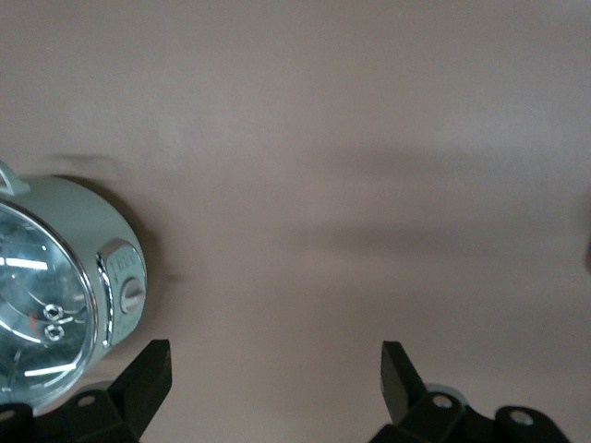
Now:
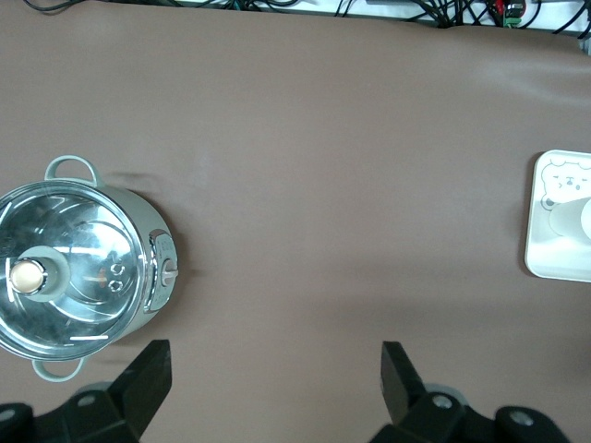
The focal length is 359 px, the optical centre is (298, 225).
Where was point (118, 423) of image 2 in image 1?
on the gripper
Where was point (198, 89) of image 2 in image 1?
[152, 29]
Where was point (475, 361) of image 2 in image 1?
[515, 374]
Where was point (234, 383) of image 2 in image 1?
[229, 397]
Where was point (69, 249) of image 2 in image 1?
[4, 261]
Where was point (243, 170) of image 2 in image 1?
[224, 146]
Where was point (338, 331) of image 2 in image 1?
[350, 343]
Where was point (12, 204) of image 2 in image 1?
out of view
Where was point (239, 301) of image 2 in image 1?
[229, 310]
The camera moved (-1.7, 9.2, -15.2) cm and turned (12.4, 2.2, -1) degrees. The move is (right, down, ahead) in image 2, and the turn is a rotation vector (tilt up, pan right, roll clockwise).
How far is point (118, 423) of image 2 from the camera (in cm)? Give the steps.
In image 1: it moves with the camera, so can't triangulate
Estimated depth ≈ 9.3 cm
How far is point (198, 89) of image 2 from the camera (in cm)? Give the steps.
In image 1: (152, 29)
Lens distortion: small
Corrected for the turn = (152, 29) rotated by (-12.4, -2.2, 1) degrees = (152, 116)
Parallax in x = 152 − 198 = -46 px
Pixels from centre = 152 − 298 = -146 px
Depth = (focal length × move right − pixels from centre × move ahead) / parallax = (359 × (-1.7) − (-146) × (-15.2)) / (-46) = (-610.3 − 2219.2) / (-46) = -2829.5 / (-46) = 61.5 cm
